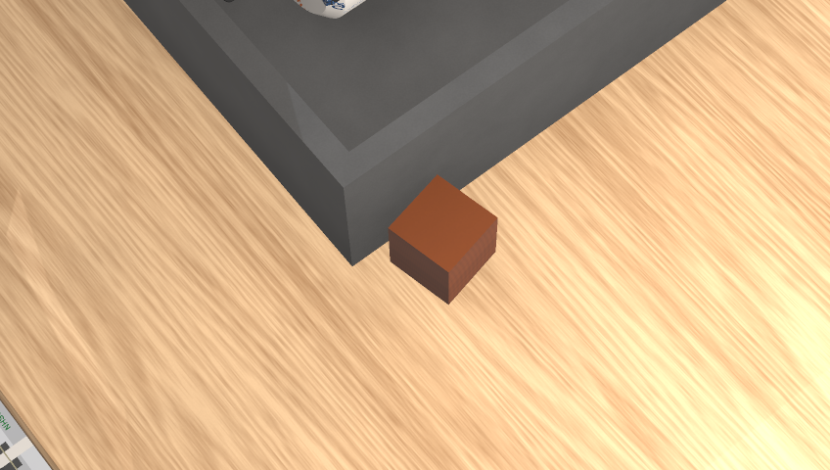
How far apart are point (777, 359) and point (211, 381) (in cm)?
24.5

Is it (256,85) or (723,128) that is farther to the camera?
(723,128)

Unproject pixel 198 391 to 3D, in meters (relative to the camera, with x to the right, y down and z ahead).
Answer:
(-0.093, 0.067, 0.729)

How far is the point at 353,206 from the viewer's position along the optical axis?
0.707 metres

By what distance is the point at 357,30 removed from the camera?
806 mm

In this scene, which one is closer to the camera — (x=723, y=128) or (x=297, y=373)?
(x=297, y=373)

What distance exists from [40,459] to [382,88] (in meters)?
1.030

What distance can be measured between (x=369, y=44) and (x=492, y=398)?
7.33 inches

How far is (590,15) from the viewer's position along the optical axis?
72.2 centimetres

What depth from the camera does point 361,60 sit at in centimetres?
79.9

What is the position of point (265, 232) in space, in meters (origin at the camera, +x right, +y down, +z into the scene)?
(-0.067, -0.001, 0.762)

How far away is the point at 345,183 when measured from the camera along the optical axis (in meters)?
0.688

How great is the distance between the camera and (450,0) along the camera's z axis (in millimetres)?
813

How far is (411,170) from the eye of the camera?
2.359 ft

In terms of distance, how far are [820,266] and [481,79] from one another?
17.7cm

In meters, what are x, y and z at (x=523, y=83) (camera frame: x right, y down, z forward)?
(0.047, -0.065, 0.728)

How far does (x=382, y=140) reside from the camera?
696mm

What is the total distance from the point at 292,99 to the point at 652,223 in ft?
0.576

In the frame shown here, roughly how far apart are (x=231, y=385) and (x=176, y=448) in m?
0.036

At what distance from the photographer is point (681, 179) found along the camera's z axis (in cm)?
77.1

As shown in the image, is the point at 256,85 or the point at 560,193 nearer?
the point at 256,85
